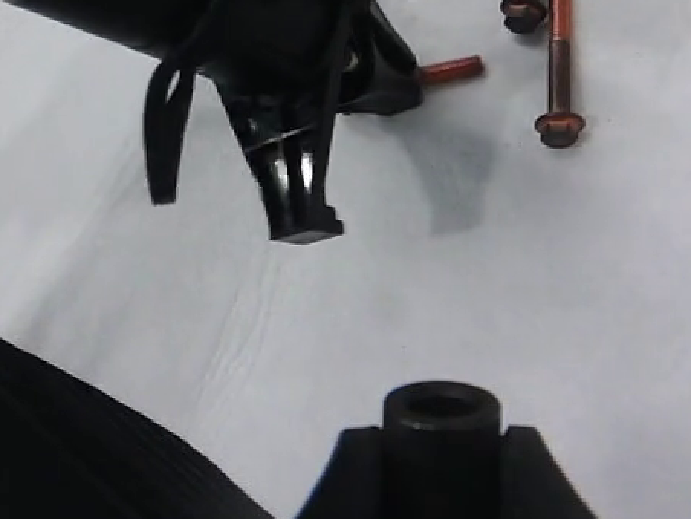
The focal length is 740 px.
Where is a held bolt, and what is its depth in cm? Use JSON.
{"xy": [448, 68], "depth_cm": 30.8}
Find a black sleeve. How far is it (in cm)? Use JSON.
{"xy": [441, 516], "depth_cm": 10.9}
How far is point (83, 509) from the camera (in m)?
0.336
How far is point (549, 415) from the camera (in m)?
0.276
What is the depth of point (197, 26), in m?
0.207
